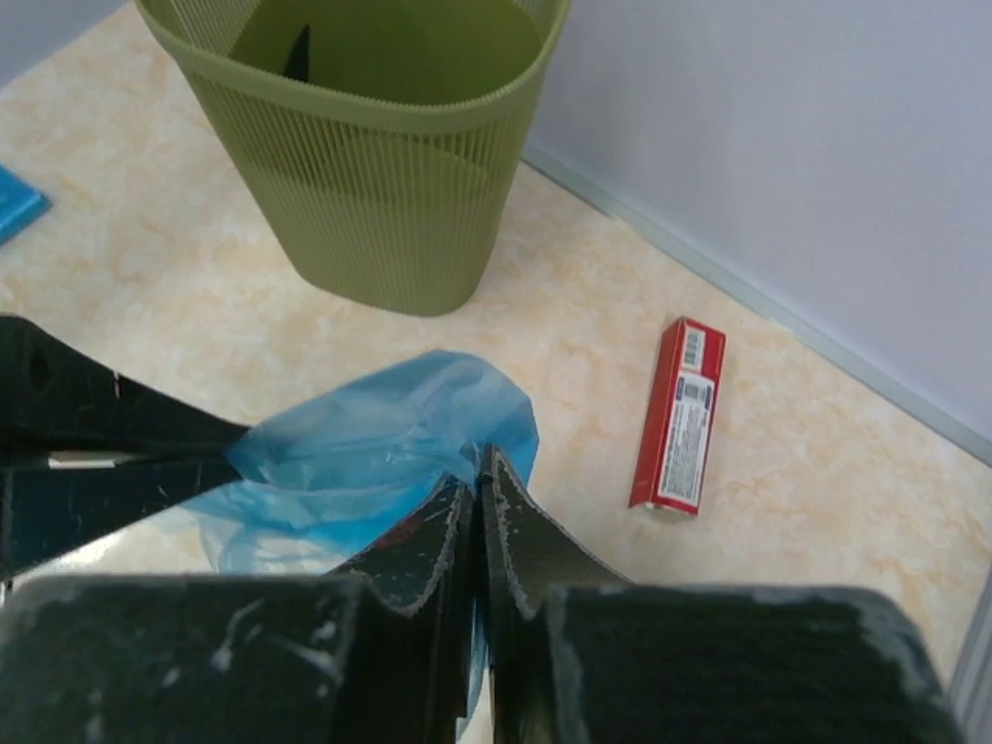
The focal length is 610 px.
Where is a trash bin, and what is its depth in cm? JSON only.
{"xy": [369, 120], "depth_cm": 32.4}
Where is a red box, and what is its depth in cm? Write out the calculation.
Location: (690, 357)
Edges: (649, 410), (711, 421)
Apparent size = √((711 - 649)² + (421 - 410)²) = 63 px
Physical size ≈ 5.7 cm
Distance from the camera = focal length × physical size / apparent size = 610 × 5.7 / 63 = 55.2 cm
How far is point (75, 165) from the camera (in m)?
0.62
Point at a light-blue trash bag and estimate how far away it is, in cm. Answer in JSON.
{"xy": [335, 468], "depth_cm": 18.8}
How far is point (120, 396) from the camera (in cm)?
15.2
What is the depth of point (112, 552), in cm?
50.2
